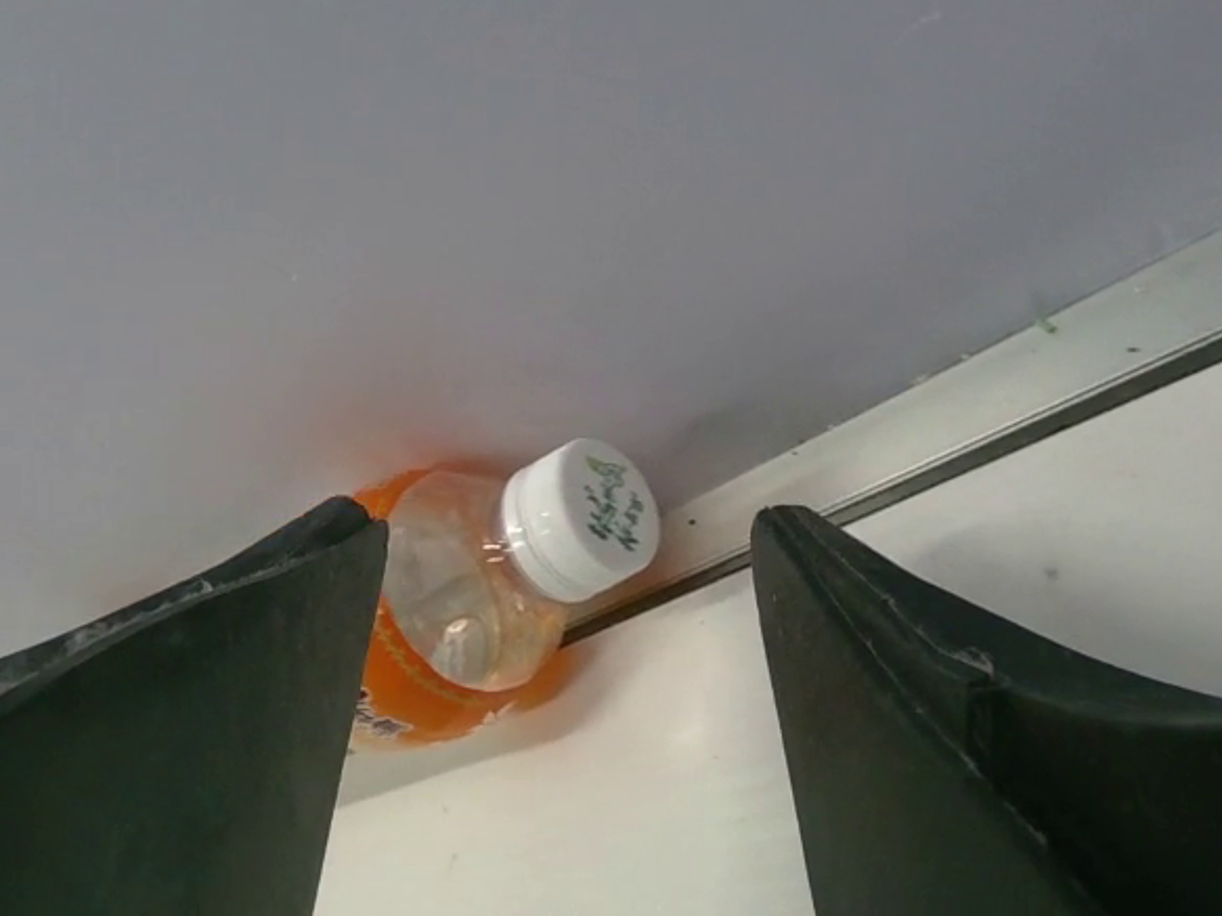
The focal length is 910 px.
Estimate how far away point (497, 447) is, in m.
0.22
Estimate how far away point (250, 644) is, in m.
0.09
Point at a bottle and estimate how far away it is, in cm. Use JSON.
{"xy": [510, 548], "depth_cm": 18.2}
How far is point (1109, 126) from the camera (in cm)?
15.0
